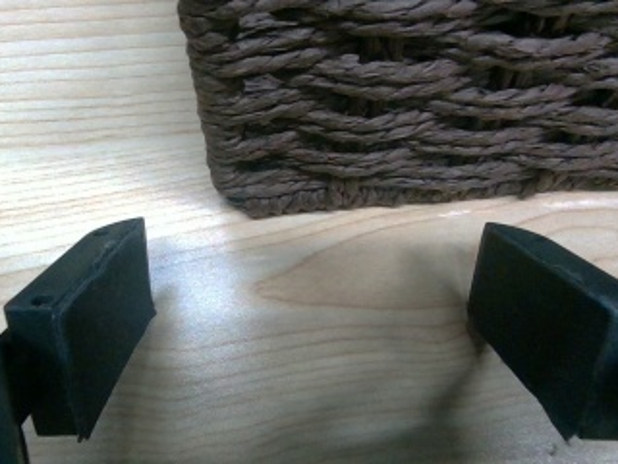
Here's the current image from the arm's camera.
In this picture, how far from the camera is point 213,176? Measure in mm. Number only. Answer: 105
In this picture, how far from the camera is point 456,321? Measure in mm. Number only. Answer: 103
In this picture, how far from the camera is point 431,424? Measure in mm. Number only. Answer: 90
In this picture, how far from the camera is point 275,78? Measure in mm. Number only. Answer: 84
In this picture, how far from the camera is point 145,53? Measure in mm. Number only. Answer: 147
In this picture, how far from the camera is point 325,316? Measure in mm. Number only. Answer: 101
